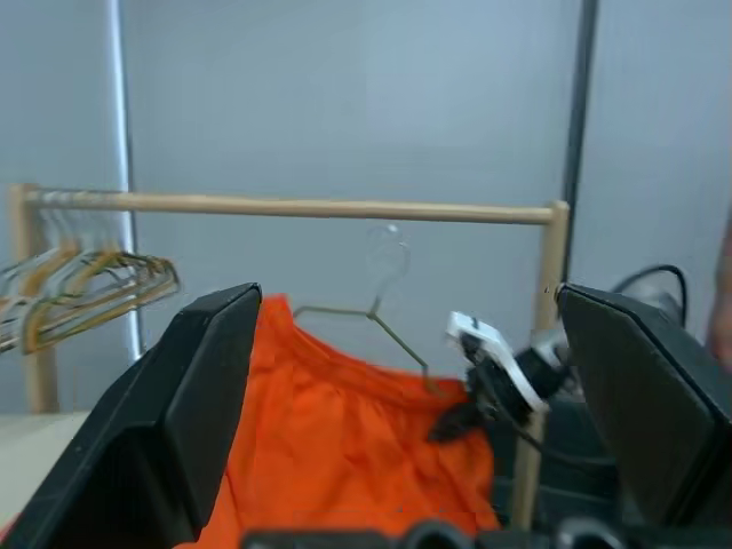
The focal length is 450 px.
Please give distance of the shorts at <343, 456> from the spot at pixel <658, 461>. 0.463 m.
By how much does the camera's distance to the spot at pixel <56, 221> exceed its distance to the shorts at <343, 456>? 0.204 m.
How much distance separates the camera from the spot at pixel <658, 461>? 0.071 m.
